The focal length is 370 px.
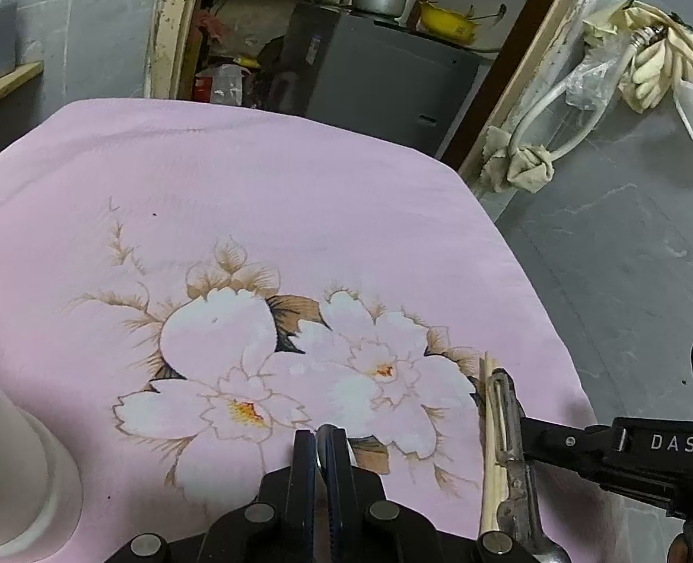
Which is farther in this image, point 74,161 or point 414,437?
point 74,161

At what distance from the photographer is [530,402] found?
0.20 metres

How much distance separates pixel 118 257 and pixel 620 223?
791 mm

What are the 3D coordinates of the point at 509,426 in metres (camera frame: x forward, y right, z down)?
(0.163, 0.085, 0.070)

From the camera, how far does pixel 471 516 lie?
13.0 centimetres

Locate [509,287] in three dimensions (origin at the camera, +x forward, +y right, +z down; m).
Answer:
(0.285, 0.136, 0.001)

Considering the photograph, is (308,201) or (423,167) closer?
(308,201)

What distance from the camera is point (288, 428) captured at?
0.13 meters

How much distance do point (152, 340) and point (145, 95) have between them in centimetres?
58.7

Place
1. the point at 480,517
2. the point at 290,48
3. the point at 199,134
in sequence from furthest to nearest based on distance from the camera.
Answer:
the point at 290,48 → the point at 199,134 → the point at 480,517

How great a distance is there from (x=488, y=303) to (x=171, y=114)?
314 mm

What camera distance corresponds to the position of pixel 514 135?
62.2cm

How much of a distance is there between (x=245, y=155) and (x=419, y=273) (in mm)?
157

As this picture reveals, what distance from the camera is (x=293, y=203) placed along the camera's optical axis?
0.24 meters

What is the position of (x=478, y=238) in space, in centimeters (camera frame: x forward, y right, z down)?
(32.2, 12.1, -4.3)

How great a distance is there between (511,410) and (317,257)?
0.14 metres

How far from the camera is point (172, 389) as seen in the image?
0.13m

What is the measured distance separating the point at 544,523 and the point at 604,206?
70.2cm

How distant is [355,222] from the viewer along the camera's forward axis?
9.98 inches

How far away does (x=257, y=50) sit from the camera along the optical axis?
1.46 m

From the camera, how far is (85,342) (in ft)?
0.42

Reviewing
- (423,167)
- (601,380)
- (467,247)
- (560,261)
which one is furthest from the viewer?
(560,261)

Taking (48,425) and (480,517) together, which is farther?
(480,517)
